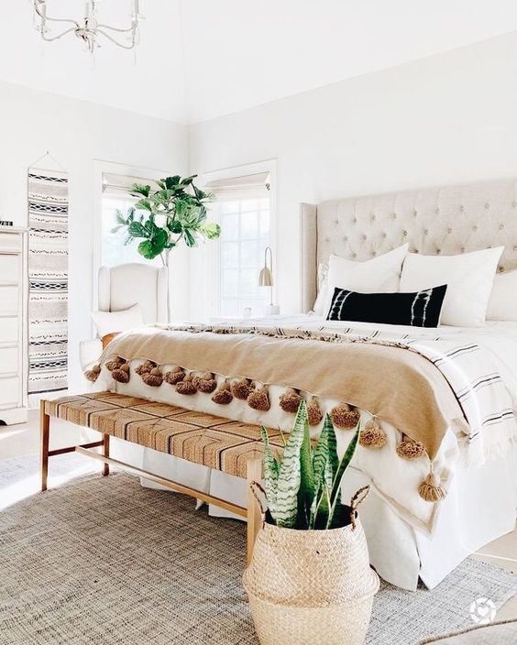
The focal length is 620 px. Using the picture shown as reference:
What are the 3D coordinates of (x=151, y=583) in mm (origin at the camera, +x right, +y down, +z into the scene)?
(-347, 848, 2031)

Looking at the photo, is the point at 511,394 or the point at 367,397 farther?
the point at 511,394

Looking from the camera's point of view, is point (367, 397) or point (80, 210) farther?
point (80, 210)

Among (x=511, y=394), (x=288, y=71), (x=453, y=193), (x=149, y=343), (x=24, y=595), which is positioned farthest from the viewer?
(x=288, y=71)

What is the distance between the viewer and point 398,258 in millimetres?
3941

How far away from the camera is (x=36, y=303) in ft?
16.5

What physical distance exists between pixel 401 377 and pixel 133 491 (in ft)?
4.84

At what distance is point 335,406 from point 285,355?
1.14 ft

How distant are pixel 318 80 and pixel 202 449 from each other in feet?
12.1

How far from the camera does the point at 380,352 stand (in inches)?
87.7

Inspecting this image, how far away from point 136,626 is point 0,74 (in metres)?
4.37

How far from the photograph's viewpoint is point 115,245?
5.64 metres

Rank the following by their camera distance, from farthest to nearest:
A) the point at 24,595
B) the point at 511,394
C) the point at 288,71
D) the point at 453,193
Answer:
1. the point at 288,71
2. the point at 453,193
3. the point at 511,394
4. the point at 24,595

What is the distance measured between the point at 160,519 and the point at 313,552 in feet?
4.00

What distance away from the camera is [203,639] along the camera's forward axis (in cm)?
172

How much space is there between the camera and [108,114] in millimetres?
5484

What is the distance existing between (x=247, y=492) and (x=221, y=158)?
430 centimetres

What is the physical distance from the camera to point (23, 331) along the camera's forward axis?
4.42 meters

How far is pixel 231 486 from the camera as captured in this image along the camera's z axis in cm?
256

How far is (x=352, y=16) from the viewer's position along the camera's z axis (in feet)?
14.3

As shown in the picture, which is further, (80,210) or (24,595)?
(80,210)

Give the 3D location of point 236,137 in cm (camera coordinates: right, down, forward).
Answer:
(-19, -166, 562)

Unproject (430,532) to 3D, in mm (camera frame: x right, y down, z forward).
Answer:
(551, 674, 2002)
